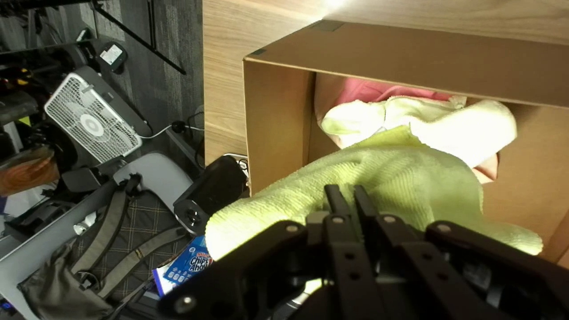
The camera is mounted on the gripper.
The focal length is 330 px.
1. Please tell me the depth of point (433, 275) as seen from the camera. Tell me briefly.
From the viewpoint of this photo, point (433, 275) is 8.9 cm away.
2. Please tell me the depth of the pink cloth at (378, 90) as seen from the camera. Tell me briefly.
From the viewpoint of this photo, the pink cloth at (378, 90) is 53.3 cm away.
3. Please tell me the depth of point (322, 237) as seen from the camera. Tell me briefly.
From the viewpoint of this photo, point (322, 237) is 12.2 cm away.
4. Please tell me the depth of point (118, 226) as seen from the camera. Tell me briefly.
From the viewpoint of this photo, point (118, 226) is 132.2 cm away.
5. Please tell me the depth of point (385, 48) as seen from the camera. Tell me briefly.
From the viewpoint of this photo, point (385, 48) is 39.8 cm away.
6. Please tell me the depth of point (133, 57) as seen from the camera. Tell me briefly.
From the viewpoint of this photo, point (133, 57) is 177.6 cm away.
